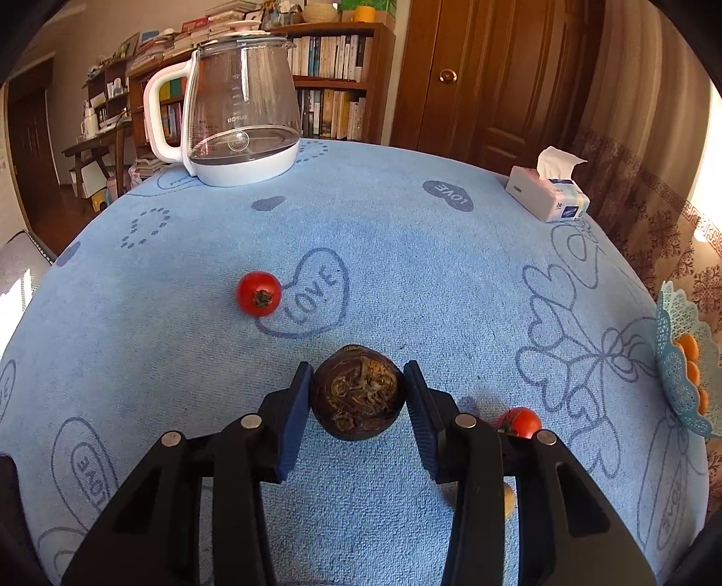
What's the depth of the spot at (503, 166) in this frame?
I'd say 1.044 m.
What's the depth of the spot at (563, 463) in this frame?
I'd say 0.051 m.
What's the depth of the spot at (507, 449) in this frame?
I'd say 0.068 m.
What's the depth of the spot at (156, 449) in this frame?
I'd say 0.058 m.
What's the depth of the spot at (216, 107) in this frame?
I'd say 0.231 m.
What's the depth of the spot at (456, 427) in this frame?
I'd say 0.075 m.
